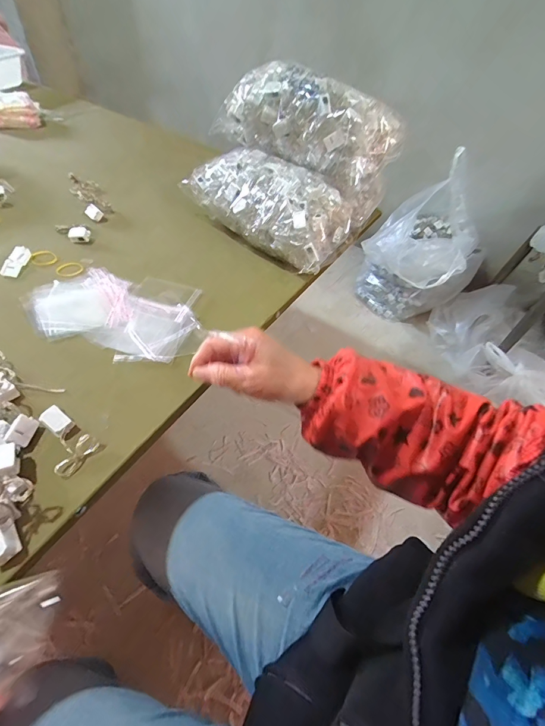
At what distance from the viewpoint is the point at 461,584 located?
17.4 centimetres

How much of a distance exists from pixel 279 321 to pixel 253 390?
966mm

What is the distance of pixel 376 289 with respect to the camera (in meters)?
1.318

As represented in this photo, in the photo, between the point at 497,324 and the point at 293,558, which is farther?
the point at 497,324

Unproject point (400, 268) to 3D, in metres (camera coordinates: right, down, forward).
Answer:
(0.420, -0.311, 1.156)

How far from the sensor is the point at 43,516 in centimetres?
29.6

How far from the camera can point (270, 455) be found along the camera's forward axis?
0.935 m

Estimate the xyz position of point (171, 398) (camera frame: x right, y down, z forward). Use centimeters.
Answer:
(-10.9, 3.9, 37.8)

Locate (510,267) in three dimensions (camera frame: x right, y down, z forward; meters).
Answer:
(0.777, -0.312, 1.147)

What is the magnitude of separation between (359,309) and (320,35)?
0.936m

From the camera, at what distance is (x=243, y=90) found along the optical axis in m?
0.542

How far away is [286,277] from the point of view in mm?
549

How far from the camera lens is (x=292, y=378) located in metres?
0.312

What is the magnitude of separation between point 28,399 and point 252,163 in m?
0.462

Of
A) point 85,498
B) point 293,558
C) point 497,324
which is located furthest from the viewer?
point 497,324

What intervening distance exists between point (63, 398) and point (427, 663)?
37.0 cm

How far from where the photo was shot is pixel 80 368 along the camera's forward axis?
15.59 inches

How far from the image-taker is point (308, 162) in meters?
0.548

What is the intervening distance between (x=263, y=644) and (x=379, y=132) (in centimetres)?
66.8

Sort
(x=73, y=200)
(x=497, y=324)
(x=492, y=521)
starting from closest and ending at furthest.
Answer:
(x=492, y=521), (x=73, y=200), (x=497, y=324)

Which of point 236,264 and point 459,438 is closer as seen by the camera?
point 459,438

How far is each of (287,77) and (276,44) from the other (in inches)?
45.25

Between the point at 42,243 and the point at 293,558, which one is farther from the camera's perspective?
the point at 42,243
